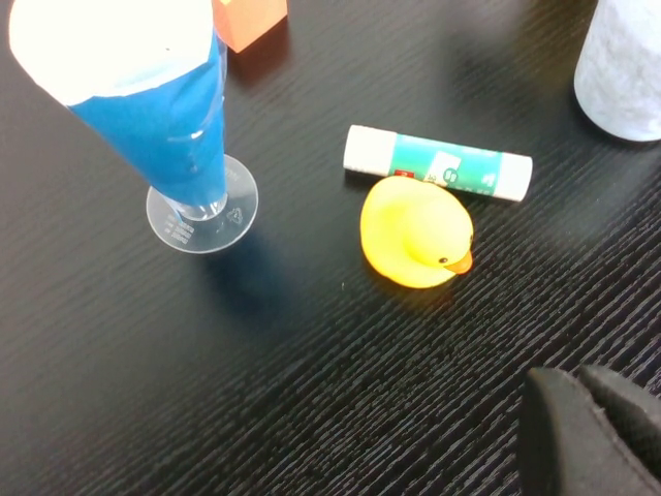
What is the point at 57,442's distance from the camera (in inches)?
10.16

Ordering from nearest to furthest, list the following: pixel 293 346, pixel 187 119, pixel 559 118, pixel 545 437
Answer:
pixel 545 437, pixel 187 119, pixel 293 346, pixel 559 118

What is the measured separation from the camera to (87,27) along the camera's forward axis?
0.176m

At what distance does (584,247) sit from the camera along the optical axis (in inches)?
11.27

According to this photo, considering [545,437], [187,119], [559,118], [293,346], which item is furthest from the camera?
[559,118]

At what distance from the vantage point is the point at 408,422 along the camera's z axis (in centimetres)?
25.8

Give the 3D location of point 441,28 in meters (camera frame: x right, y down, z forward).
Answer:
(0.058, -0.121, 0.337)

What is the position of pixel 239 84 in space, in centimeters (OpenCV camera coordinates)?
(-4.8, -8.8, 32.5)

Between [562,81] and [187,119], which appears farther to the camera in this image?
[562,81]

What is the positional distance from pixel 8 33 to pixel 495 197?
10.81 inches

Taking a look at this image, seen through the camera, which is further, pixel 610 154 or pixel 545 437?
pixel 610 154

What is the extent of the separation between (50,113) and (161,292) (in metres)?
0.118

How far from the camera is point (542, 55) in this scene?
0.329 m

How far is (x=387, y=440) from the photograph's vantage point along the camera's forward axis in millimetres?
255

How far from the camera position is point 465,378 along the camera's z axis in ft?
0.868

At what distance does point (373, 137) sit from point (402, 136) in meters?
0.014

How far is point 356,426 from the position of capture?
25.8 cm

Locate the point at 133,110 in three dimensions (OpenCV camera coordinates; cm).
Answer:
(-5.5, -4.0, 17.5)

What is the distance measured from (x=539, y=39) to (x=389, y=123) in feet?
0.310

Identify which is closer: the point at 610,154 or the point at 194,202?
the point at 194,202

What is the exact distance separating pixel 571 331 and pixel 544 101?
119 millimetres

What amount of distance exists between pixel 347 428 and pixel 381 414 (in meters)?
0.015

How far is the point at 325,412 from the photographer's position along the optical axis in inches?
10.24
